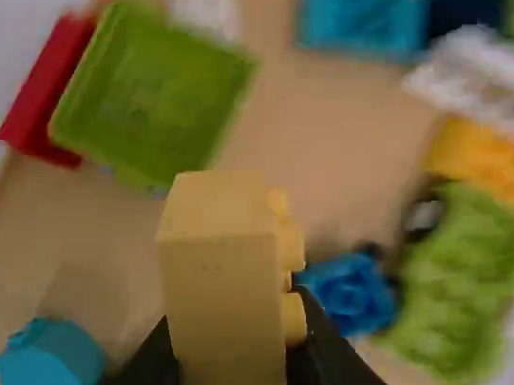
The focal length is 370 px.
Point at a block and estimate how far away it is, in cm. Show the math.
Pixel: (232, 317)
Opposite edges: (163, 288), (285, 283)
Apparent size = sqrt((285 - 163)^2 + (288 - 283)^2) = 122 px
Actual size: about 2.0 cm
Depth = focal length * actual size / apparent size = 370 * 2.0 / 122 = 6.1 cm
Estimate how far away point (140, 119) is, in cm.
16.7
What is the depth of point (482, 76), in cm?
17.9
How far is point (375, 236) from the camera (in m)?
0.21
